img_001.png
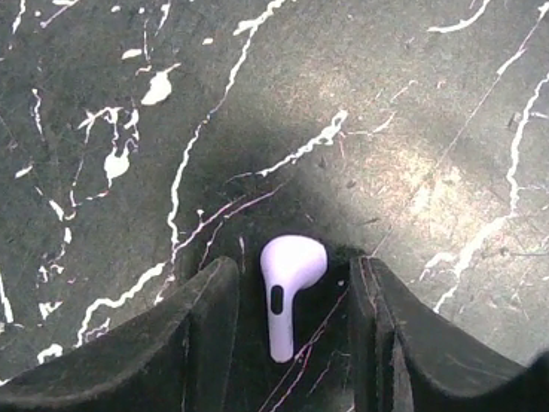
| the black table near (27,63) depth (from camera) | 15.3 centimetres |
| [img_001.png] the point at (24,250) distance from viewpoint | 15.7 centimetres |
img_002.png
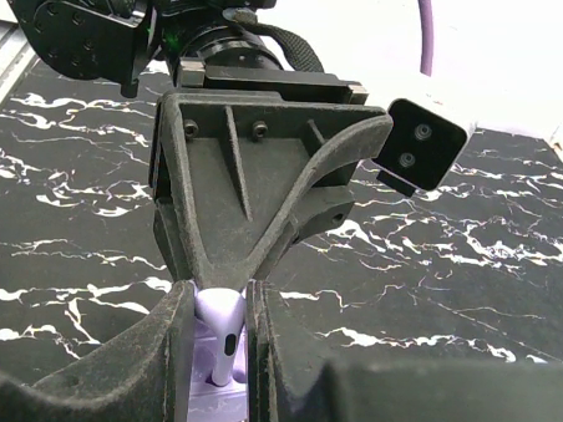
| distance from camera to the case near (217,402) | 15.6 centimetres |
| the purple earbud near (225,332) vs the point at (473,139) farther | the point at (473,139) |
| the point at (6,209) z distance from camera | 39.2 centimetres |
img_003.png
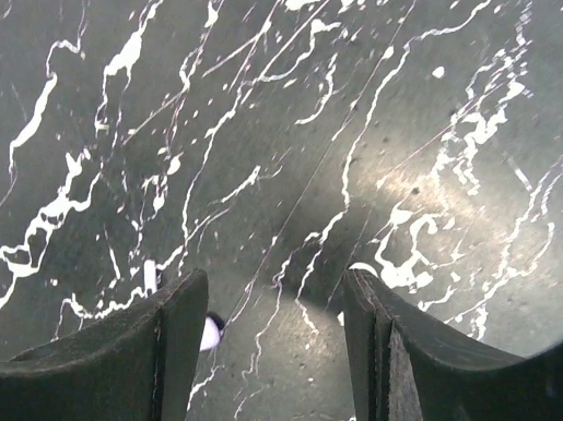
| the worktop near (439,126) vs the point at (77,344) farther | the worktop near (439,126) |
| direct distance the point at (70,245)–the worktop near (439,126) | 21.6 centimetres |
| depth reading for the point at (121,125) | 24.8 centimetres |
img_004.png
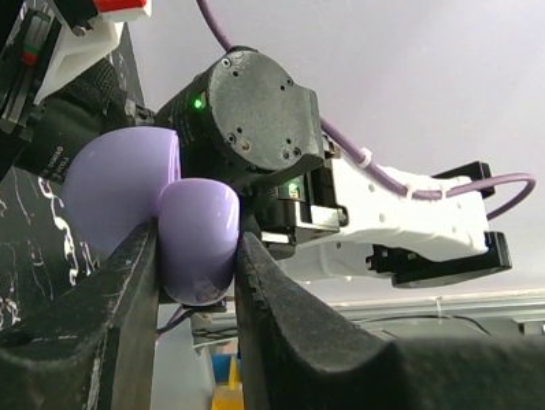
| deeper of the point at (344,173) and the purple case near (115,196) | the point at (344,173) |
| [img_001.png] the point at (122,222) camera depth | 15.6 centimetres |
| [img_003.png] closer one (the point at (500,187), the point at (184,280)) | the point at (184,280) |
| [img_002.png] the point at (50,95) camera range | 53.1 centimetres |
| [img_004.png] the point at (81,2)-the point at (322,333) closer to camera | the point at (322,333) |
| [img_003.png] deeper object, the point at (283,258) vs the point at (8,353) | the point at (8,353) |
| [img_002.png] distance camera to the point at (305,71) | 24.4 centimetres |
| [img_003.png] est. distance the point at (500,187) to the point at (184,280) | 16.0 centimetres |
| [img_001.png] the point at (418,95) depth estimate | 15.0 centimetres |
